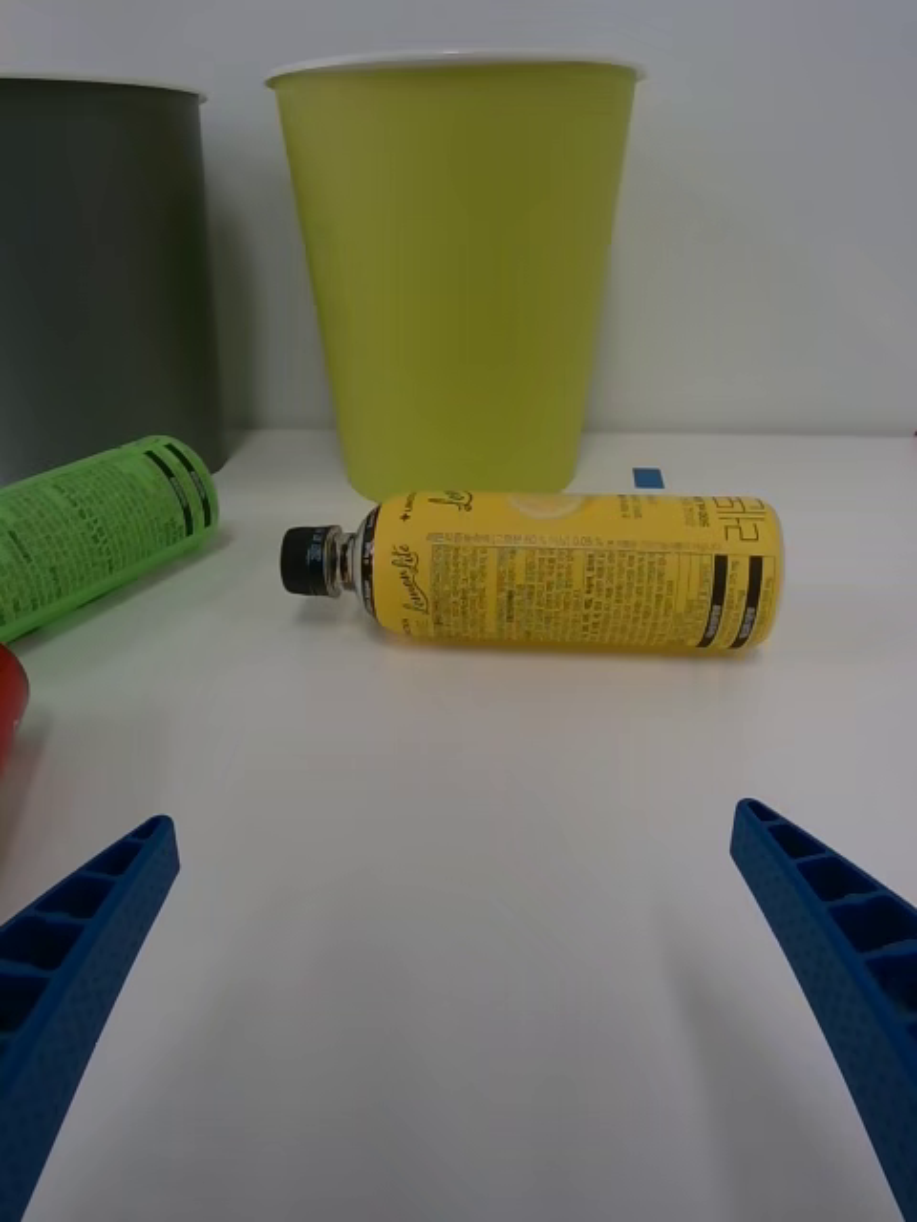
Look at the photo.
[request] Would you be wrong to say the green bottle at pixel (x=62, y=541) is in neither the centre nor the left of the picture? Answer in JSON.
[reply] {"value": "yes"}
[request] If the yellow bottle at pixel (x=660, y=575) tows the green bottle at pixel (x=62, y=541) behind it, which way is the pair heading in the image, left or right? Answer in JSON.
[reply] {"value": "right"}
[request] If the camera had to face the yellow bottle at pixel (x=660, y=575) squarely, which way would it rotate, right or left? Answer in JSON.
[reply] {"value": "right"}
